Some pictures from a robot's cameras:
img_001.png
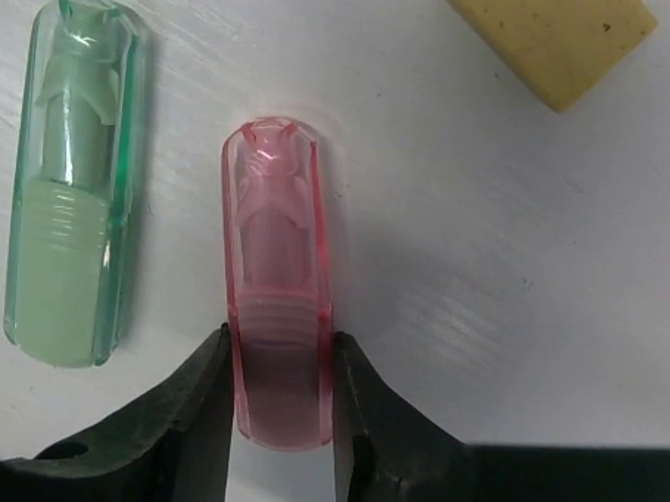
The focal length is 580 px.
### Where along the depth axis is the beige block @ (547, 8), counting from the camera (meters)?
Approximately 0.103 m

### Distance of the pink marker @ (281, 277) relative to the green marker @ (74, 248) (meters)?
Approximately 0.046 m

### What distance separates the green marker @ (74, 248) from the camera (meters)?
Approximately 0.124 m

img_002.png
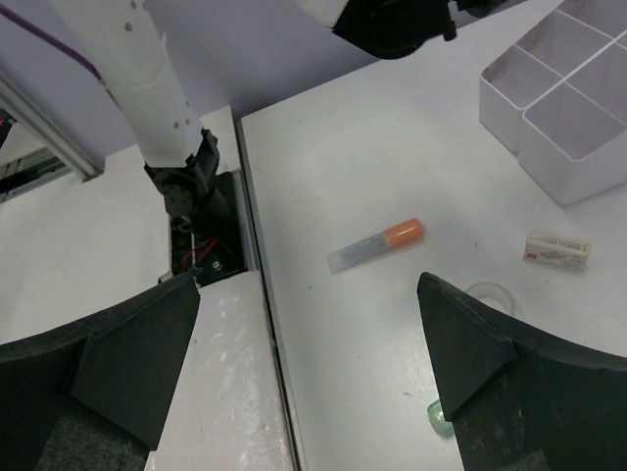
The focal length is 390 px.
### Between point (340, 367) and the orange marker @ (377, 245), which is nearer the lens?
Point (340, 367)

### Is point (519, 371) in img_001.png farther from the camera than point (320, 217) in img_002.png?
No

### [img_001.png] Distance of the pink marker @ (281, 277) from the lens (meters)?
Approximately 0.127 m

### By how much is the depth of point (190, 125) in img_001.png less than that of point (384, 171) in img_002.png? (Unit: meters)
0.408 m

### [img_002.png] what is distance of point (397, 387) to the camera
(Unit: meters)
Approximately 0.363 m

